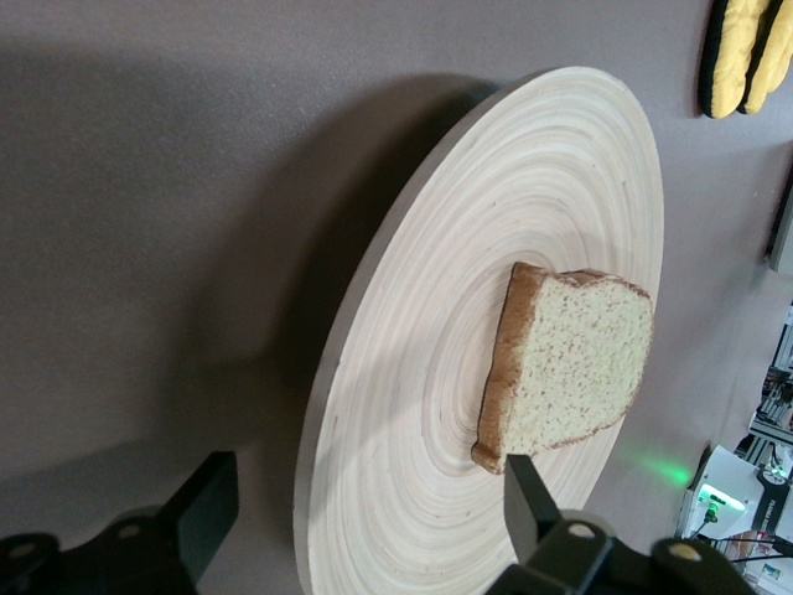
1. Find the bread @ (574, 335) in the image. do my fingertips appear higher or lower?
lower
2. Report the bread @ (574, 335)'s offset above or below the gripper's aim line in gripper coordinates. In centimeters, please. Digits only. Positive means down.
-3.3
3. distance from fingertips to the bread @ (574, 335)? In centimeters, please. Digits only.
16.7
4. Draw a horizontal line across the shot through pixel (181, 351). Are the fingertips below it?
yes
